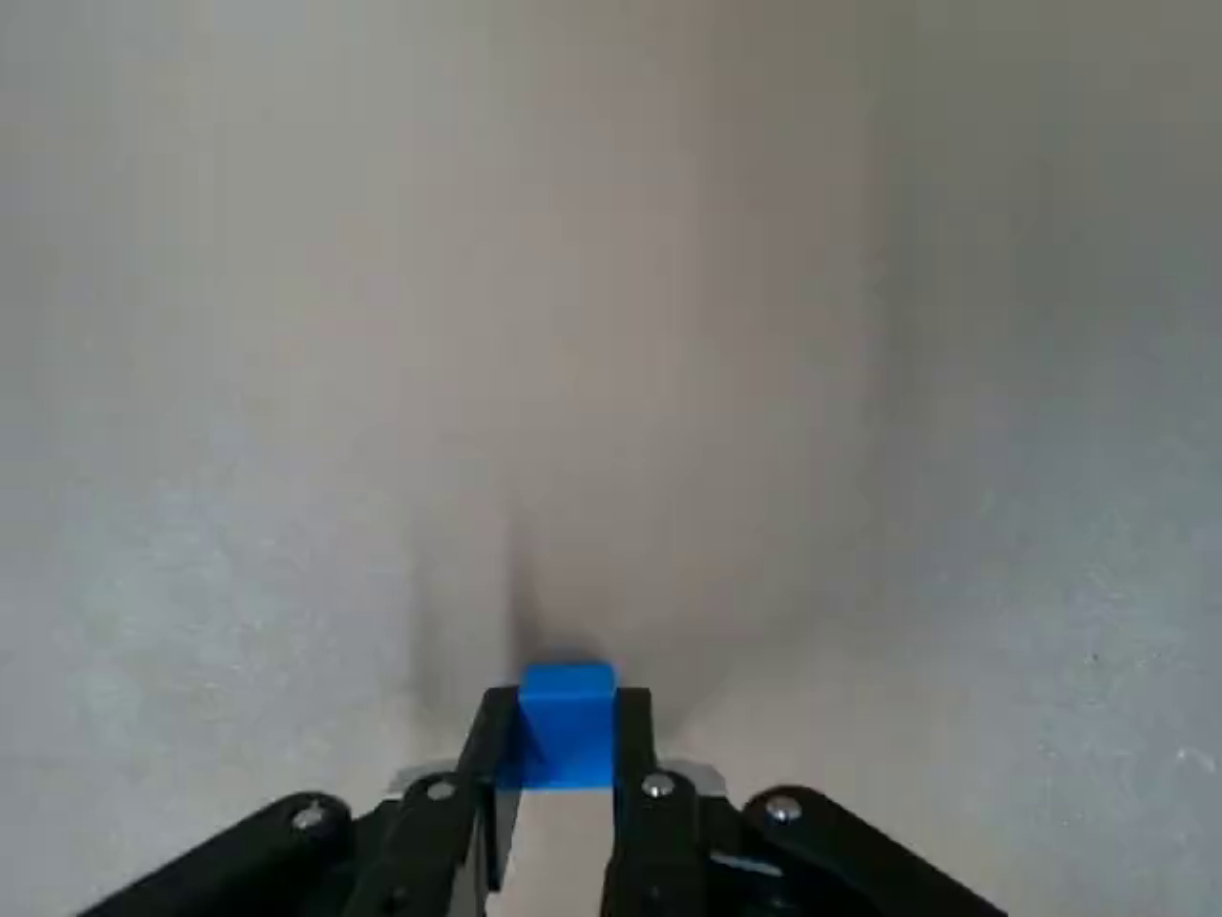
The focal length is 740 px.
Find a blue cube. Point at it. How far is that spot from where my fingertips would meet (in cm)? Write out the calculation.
Where the fingertips would meet: pixel (573, 721), depth ~ 15.6 cm
Blue cube: pixel (568, 709), depth ~ 14.0 cm
Forward = object depth - fingertip depth = 14.0 - 15.6 = -1.6 cm
Right of the fingertips ~ 0.0 cm
Down from the fingertips ~ -0.7 cm
Straight-line distance = sqrt(forward**2 + right**2 + down**2) = sqrt((-1.6)**2 + 0.0**2 + (-0.7)**2) = 1.7 cm
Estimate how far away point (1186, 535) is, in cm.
16.8
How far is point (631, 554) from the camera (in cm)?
17.1
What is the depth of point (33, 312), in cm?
16.3
